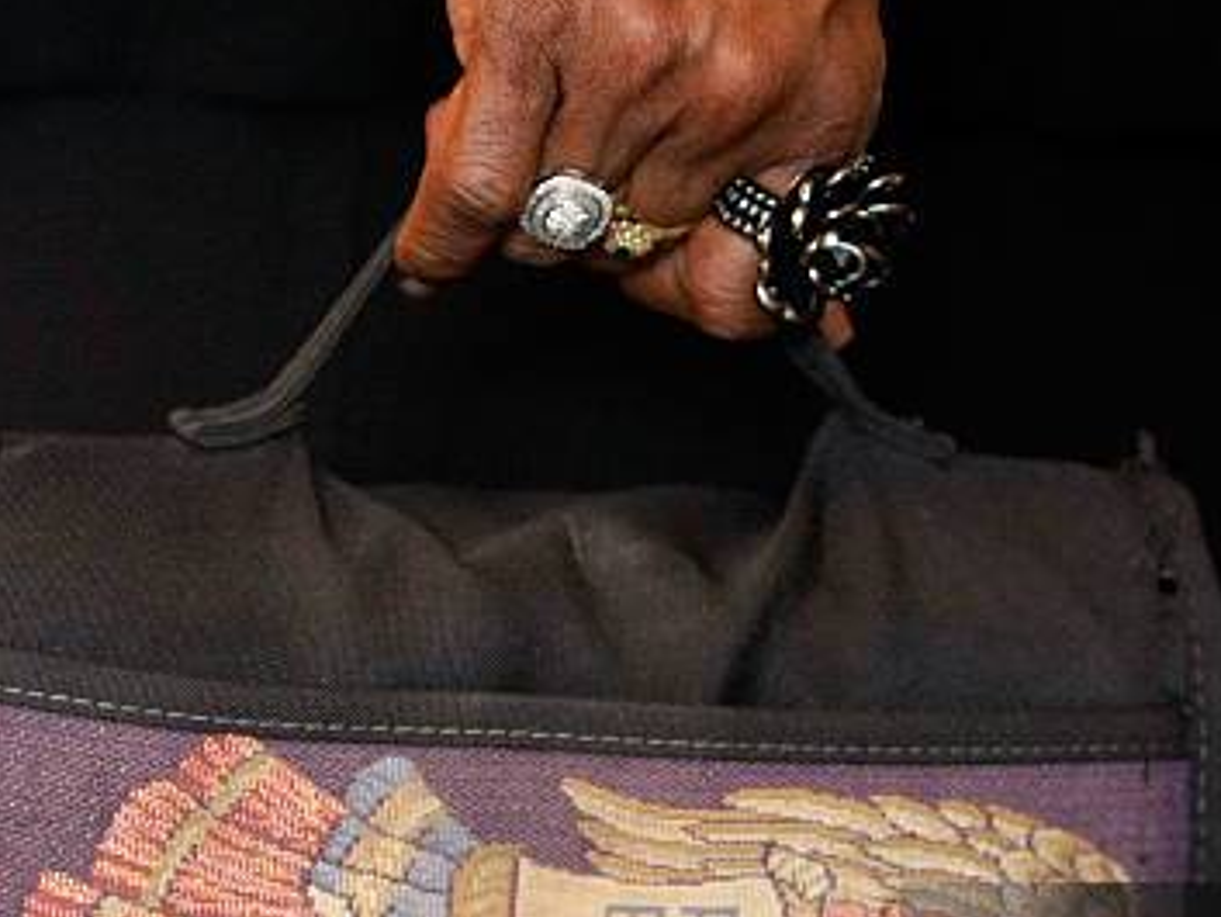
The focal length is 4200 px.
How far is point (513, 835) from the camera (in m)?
0.767
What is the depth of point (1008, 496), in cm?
81.8
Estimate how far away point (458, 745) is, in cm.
76.9
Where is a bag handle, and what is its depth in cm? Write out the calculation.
Location: (375, 271)
Edge pixels: (174, 410), (949, 444)
Size in pixels = √((949 - 174)² + (444 - 410)²) = 776 px
Actual size ≈ 14.7 cm
Distance = focal length · actual size / size in pixels = 4200 · 14.7 / 776 = 79.6 cm
